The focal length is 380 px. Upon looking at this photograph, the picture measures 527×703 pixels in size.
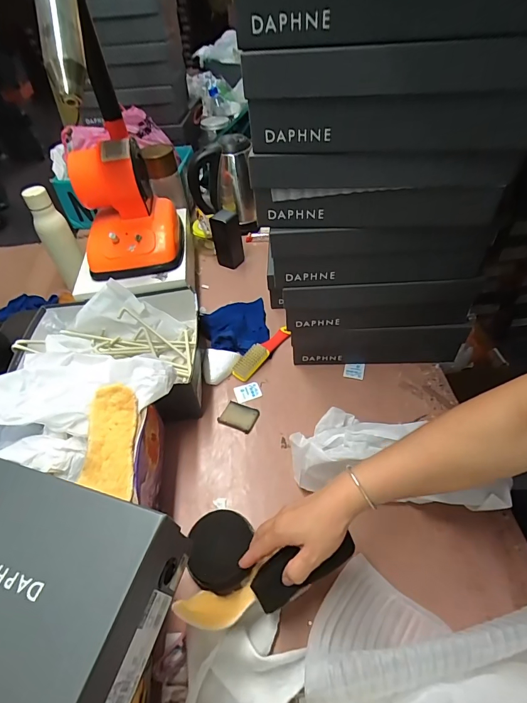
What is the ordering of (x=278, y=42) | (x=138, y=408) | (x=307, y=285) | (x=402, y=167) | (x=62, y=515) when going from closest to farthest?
(x=62, y=515) < (x=278, y=42) < (x=402, y=167) < (x=138, y=408) < (x=307, y=285)

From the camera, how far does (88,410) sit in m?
0.490

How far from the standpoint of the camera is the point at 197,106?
1.209m

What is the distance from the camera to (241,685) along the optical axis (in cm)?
41.4

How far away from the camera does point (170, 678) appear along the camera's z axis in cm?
42.1

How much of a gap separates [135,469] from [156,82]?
3.296 ft

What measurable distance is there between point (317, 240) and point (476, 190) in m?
0.194

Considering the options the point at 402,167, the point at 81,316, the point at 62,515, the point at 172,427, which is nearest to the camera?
the point at 62,515

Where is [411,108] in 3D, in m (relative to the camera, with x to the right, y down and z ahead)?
(0.148, -0.243, 0.380)

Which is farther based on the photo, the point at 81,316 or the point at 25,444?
the point at 81,316

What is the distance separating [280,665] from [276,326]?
0.574 metres

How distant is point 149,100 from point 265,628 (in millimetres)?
1227

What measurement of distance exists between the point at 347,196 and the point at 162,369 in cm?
33.7

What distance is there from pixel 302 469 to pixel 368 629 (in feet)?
0.630

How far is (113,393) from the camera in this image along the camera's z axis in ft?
1.663

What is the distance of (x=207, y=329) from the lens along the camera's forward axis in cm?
76.7

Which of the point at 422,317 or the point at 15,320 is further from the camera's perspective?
the point at 15,320

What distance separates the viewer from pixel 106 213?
0.753 meters

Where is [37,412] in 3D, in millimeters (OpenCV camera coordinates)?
(-277, 75, 467)

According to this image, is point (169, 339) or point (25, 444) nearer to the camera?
point (25, 444)

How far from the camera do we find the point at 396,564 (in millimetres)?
489

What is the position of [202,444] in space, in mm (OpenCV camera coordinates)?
(-100, 154, 630)

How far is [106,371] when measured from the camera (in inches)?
20.50
